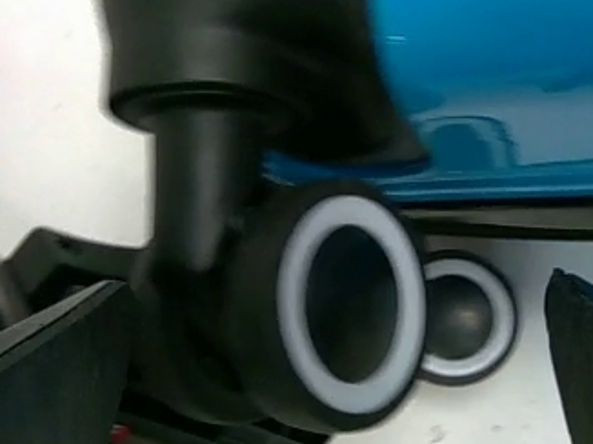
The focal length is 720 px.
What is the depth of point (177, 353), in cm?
15.4
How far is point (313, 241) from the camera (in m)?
0.141
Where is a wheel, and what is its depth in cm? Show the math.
Location: (472, 335)
Edges: (468, 383), (472, 254)
Apparent size = √((472 - 468)² + (383 - 254)²) = 129 px
Physical size ≈ 5.7 cm
Distance = focal length · physical size / apparent size = 720 · 5.7 / 129 = 31.8 cm
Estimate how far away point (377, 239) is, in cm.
15.2
